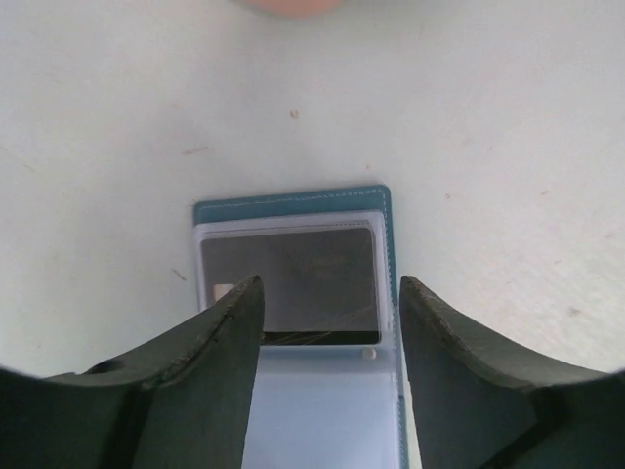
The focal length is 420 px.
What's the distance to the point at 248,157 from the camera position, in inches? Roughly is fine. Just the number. 9
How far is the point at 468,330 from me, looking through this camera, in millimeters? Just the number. 92
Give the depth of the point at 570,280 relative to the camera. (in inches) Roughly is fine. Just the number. 7
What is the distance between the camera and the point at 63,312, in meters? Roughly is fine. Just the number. 0.25
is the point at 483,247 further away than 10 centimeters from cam yes
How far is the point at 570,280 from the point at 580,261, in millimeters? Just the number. 10
